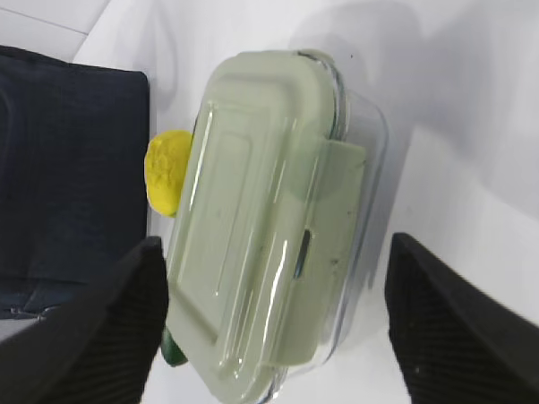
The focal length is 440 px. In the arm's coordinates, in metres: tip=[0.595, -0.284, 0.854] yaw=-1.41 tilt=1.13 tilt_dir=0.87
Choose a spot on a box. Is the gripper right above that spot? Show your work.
Box: pixel (267, 234)
Spot straight below the gripper: (439, 279)
Gap right in the image: about -0.031 m
Gap up in the image: about 0.016 m
Image right, in the arm's axes = (cos(yaw), sin(yaw)) = (cos(-1.41), sin(-1.41)) = (0.160, -0.987)
Image up, in the arm's axes = (-sin(yaw), cos(yaw)) = (0.987, 0.160)
Move = gap right * image right + gap up * image up = -0.031 * (0.160, -0.987) + 0.016 * (0.987, 0.160) = (0.011, 0.033) m
Target = tip + move = (0.595, -0.284) + (0.011, 0.033) = (0.606, -0.251) m
Length of the move = sqrt(0.011^2 + 0.033^2) = 0.035 m
Lined up (within 0.02 m)? 0.035 >= 0.02, so no
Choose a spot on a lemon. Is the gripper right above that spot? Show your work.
Lemon: pixel (168, 171)
Spot straight below the gripper: (439, 279)
Gap right in the image: about -0.177 m
Gap up in the image: about 0.087 m
Image right, in the arm's axes = (cos(yaw), sin(yaw)) = (cos(-1.41), sin(-1.41)) = (0.160, -0.987)
Image up, in the arm's axes = (-sin(yaw), cos(yaw)) = (0.987, 0.160)
Move = gap right * image right + gap up * image up = -0.177 * (0.160, -0.987) + 0.087 * (0.987, 0.160) = (0.058, 0.189) m
Target = tip + move = (0.595, -0.284) + (0.058, 0.189) = (0.653, -0.095) m
Length of the move = sqrt(0.058^2 + 0.189^2) = 0.198 m
Lined up (within 0.02 m)? 0.198 >= 0.02, so no
